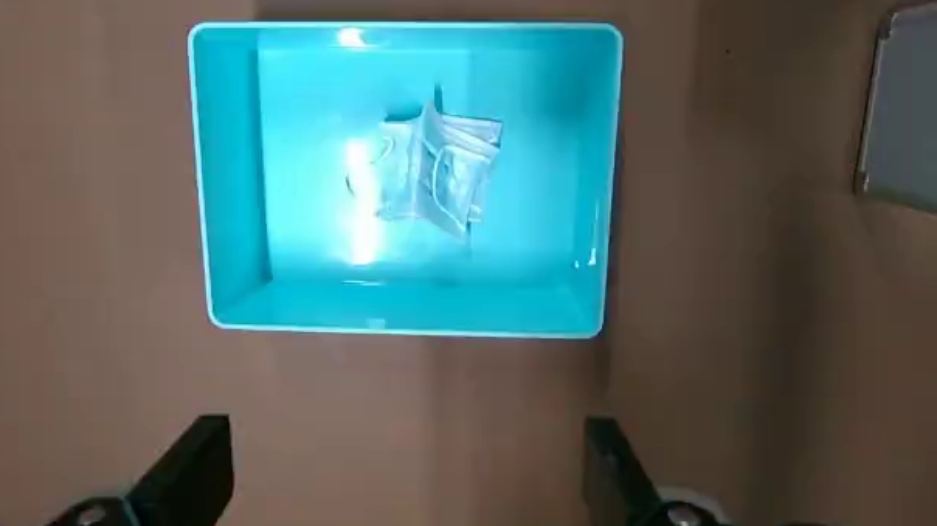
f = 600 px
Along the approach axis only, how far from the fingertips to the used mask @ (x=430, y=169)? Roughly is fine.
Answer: ~41 centimeters
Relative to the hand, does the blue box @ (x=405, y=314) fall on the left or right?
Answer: left
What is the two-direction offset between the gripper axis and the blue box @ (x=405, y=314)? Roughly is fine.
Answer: left: 3 centimeters, down: 7 centimeters
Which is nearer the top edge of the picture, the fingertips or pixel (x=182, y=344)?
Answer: pixel (x=182, y=344)
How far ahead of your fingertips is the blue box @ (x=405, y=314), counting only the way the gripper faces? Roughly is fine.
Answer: ~36 centimeters
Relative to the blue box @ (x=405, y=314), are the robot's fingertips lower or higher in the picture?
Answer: lower
